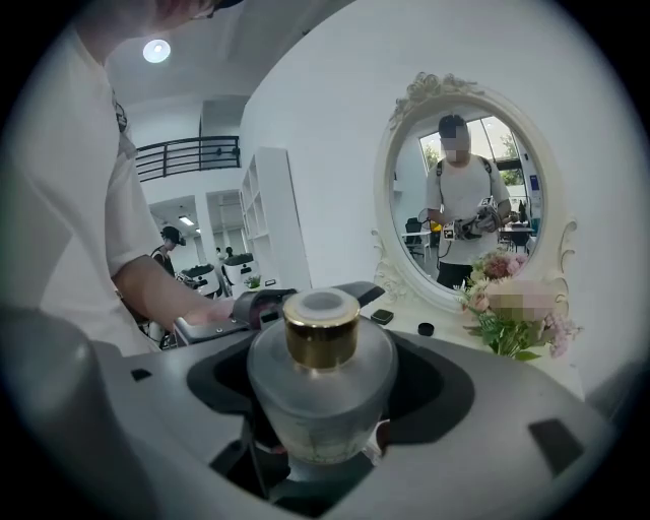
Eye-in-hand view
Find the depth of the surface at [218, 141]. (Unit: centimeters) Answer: It's about 237.2 centimeters away.
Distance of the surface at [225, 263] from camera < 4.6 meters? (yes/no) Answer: yes
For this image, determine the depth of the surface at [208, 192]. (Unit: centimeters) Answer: The depth is 231.8 centimeters.
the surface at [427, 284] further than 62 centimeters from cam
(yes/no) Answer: no
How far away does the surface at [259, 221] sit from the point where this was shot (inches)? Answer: Roughly 47.6 inches.
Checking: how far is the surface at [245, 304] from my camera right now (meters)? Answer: Roughly 0.128 meters.
